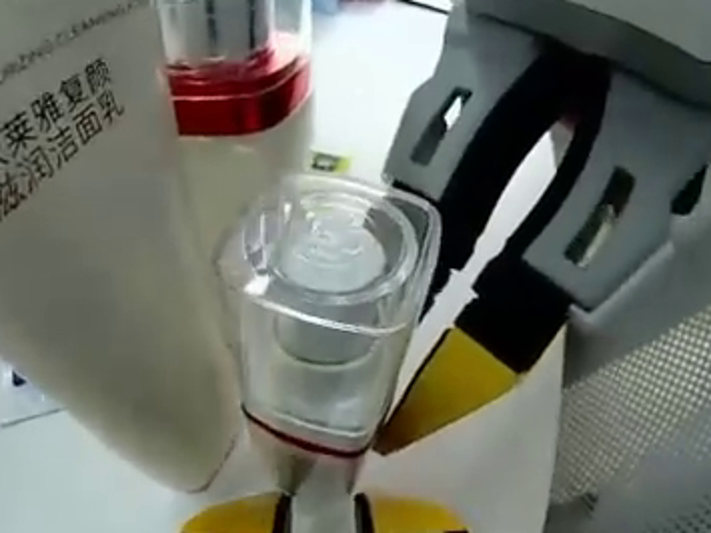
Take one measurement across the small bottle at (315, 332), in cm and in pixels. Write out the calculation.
Actual span ≈ 2.8 cm
Edge pixels: (233, 309), (403, 358)
Apparent span = √((403 − 233)² + (358 − 309)²) = 177 px
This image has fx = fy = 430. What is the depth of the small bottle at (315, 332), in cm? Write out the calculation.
Depth = focal length × actual span ÷ apparent span = 430 × 2.8 ÷ 177 = 6.8 cm
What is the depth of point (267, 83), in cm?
7.4
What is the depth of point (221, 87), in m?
0.071
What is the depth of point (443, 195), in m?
0.106
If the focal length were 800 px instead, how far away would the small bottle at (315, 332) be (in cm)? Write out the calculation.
Depth = focal length × actual span ÷ apparent span = 800 × 2.8 ÷ 177 = 12.7 cm
